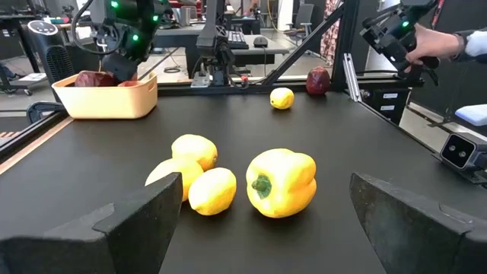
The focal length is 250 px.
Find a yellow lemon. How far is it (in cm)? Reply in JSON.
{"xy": [214, 187], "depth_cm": 28.7}
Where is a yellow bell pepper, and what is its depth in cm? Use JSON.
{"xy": [279, 176], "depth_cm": 27.6}
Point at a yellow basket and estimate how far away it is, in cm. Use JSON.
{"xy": [105, 102], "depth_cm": 53.5}
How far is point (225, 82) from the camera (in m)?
0.727
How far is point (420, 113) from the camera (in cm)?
266.8
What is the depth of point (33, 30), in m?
1.200
